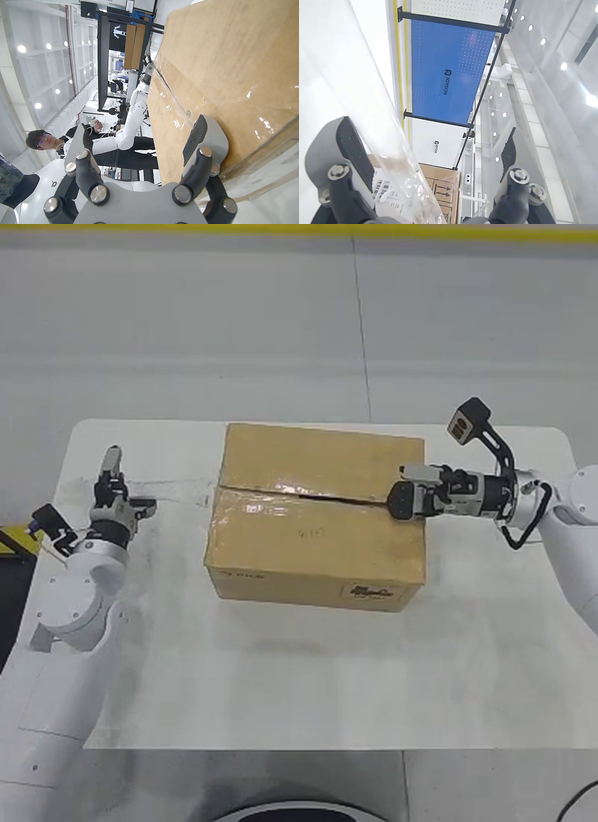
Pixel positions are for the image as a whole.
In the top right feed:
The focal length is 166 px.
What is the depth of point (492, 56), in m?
1.928
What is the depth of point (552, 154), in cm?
756.5
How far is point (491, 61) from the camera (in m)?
1.972
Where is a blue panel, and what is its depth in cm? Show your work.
Location: (431, 54)
Edges: (412, 67), (480, 78)
Span in the image = √((480 − 412)² + (78 − 67)²) = 69 px
True span ≈ 89.2 cm
Depth = focal length × true span / span in the image = 166 × 89.2 / 69 = 214.6 cm
